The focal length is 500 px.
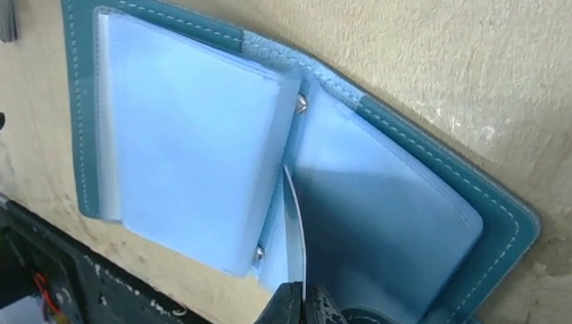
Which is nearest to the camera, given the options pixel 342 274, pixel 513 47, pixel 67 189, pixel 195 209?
pixel 513 47

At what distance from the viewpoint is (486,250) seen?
126 mm

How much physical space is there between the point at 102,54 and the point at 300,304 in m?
0.10

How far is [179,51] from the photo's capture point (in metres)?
0.15

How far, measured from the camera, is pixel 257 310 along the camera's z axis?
22.5 cm

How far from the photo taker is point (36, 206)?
16.15 inches

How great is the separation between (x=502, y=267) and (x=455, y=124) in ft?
0.13

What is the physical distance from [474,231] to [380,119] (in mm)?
39

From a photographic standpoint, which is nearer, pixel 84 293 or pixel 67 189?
pixel 67 189

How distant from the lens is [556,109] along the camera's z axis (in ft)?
0.35

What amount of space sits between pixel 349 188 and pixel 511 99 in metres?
0.05

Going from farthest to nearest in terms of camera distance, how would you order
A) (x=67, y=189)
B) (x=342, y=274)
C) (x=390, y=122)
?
(x=67, y=189) > (x=342, y=274) > (x=390, y=122)

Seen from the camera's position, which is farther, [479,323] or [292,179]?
[292,179]

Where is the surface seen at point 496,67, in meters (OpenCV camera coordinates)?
(0.048, -0.021, 0.113)

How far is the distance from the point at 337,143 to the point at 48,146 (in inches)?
10.15

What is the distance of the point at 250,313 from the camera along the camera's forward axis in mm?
231

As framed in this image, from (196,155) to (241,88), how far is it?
0.109 feet

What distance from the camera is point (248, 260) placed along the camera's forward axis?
190mm

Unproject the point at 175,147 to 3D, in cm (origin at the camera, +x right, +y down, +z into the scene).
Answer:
(-3.7, -0.5, 17.1)

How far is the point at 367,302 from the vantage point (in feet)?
0.50

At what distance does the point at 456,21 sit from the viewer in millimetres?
116

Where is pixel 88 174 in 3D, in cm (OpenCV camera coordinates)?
(-7.6, 0.5, 19.5)
